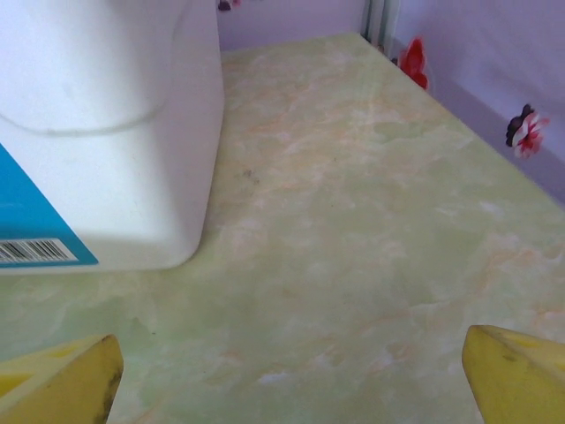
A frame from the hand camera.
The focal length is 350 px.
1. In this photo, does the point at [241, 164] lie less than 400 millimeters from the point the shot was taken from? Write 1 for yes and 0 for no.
1
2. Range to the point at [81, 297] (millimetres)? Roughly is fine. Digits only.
189
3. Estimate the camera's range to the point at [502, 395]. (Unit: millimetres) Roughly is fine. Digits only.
78
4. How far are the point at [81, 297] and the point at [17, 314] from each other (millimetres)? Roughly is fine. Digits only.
33
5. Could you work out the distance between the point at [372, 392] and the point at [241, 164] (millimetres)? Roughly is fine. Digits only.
176
